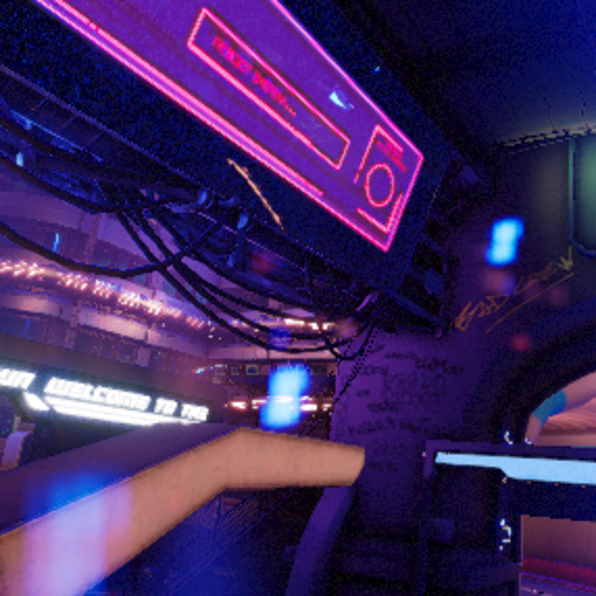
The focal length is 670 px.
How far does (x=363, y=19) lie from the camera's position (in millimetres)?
14068

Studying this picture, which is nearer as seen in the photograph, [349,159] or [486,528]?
[349,159]

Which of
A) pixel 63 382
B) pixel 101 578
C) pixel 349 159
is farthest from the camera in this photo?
pixel 349 159

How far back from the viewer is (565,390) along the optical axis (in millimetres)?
25228

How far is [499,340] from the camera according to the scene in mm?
19047

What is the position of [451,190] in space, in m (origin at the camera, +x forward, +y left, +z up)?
(20.69, -4.97, 3.40)

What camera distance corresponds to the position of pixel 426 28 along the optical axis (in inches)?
563

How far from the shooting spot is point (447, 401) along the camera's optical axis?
768 inches

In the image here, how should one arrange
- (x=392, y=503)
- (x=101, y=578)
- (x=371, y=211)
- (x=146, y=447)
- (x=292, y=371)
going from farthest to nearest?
(x=292, y=371) > (x=392, y=503) > (x=371, y=211) > (x=146, y=447) > (x=101, y=578)

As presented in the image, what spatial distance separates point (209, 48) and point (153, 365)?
105 feet

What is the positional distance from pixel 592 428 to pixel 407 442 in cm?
3263

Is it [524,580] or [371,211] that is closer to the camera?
[371,211]

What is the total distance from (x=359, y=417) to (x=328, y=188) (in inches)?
368

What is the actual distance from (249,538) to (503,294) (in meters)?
15.8

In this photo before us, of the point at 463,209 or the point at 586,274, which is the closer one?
the point at 586,274

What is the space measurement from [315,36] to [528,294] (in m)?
10.1

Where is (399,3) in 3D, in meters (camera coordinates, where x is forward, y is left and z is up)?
(13.74, -2.18, 6.10)

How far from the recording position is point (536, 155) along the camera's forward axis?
20.0m

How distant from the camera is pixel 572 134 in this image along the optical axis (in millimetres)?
18634

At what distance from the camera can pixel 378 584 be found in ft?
61.5

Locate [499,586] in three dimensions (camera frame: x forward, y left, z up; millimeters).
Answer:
(19512, -6225, -8847)

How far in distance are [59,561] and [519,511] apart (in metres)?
15.8

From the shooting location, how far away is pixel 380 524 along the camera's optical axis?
19.7 meters
